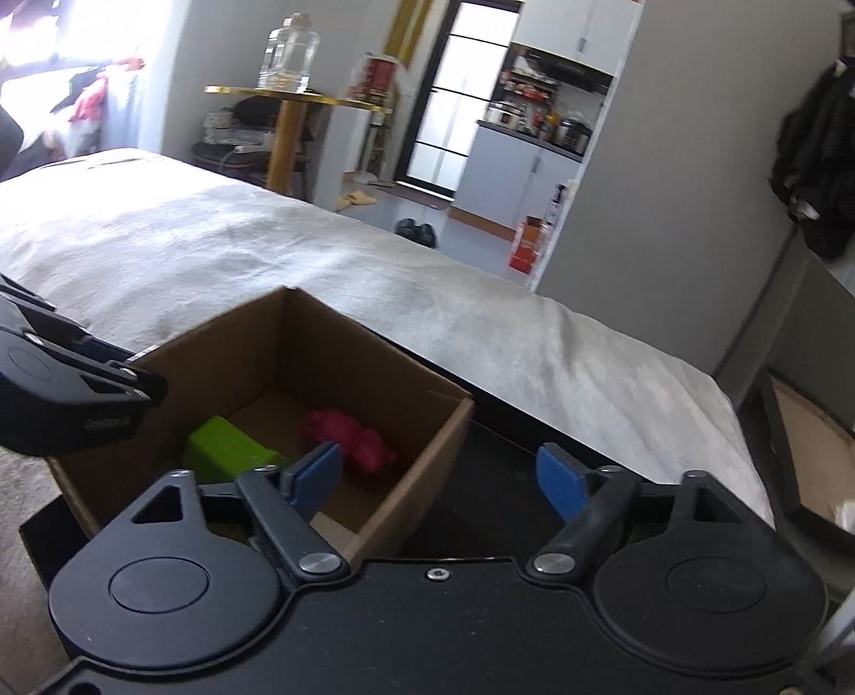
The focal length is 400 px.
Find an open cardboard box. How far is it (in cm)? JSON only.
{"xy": [406, 480], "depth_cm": 16.4}
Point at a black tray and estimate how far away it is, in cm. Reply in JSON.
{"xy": [496, 460], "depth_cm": 31.3}
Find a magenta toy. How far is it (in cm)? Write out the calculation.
Location: (353, 437)
Edges: (309, 413), (390, 465)
Span in the image = sqrt((390 - 309)**2 + (465 - 413)**2) = 96 px
Real span ~ 6.1 cm
Distance = focal length * real span / span in the image = 400 * 6.1 / 96 = 25.4 cm
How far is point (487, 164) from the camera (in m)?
2.451
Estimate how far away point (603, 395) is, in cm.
46.4
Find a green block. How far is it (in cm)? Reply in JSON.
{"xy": [230, 448], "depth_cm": 18.8}
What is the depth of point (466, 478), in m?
0.290
